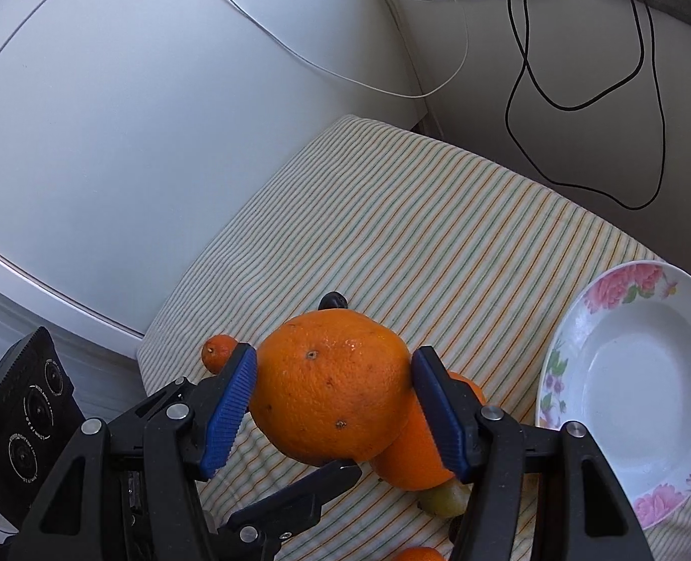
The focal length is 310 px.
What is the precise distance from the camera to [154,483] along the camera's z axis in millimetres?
45

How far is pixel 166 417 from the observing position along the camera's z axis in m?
0.067

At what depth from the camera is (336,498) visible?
0.179 metres

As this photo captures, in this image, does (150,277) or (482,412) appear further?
(150,277)

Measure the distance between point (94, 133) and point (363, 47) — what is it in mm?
368

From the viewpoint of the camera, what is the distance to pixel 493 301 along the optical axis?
0.204 metres

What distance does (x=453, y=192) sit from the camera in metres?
0.257

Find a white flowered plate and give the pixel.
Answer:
[631,383]

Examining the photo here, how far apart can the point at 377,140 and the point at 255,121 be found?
14.9 centimetres

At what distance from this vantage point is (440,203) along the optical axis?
0.259 metres

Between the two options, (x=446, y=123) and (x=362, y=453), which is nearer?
(x=362, y=453)

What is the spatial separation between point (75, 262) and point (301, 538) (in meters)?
0.369

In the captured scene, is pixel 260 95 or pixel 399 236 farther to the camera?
pixel 260 95

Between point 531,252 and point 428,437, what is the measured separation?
0.513ft

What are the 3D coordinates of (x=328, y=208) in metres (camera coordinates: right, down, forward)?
(-0.017, -0.073, 0.310)

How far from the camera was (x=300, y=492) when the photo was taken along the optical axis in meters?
0.087

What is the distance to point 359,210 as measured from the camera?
0.959 feet

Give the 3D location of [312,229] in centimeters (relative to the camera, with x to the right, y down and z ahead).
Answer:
(-3.3, -5.2, 30.7)
